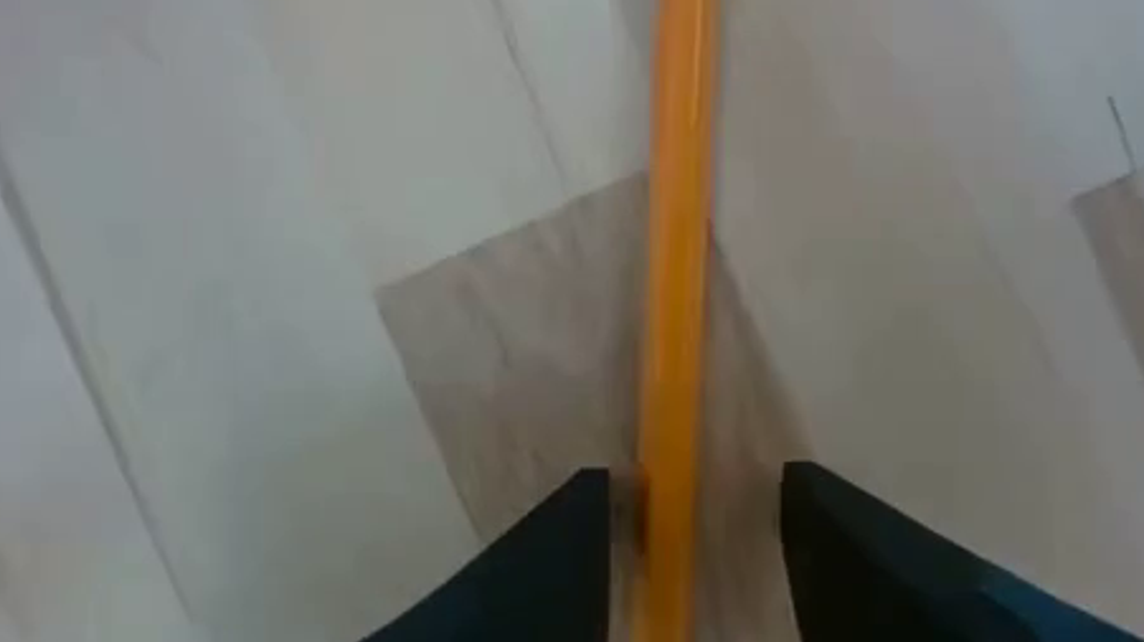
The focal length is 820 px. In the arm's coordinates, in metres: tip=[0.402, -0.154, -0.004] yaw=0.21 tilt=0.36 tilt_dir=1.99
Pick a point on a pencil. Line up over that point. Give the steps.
Pencil: at (673, 326)
Spot straight below the gripper: (693, 501)
Offset right in the image ≈ -0.002 m
Offset up in the image ≈ 0.023 m
Image right, in the arm's axes = (cos(yaw), sin(yaw)) = (cos(0.21), sin(0.21)) = (0.978, 0.208)
Image up, in the arm's axes = (-sin(yaw), cos(yaw)) = (-0.208, 0.978)
Move = offset right * image right + offset up * image up = -0.002 * (0.978, 0.208) + 0.023 * (-0.208, 0.978) = (-0.007, 0.022) m
Target = tip + move = (0.402, -0.154) + (-0.007, 0.022) = (0.395, -0.132) m
Length of the move = sqrt((-0.007)^2 + 0.022^2) = 0.023 m
Lined up before moving (within 0.02 m)? 0.023 >= 0.02, so no
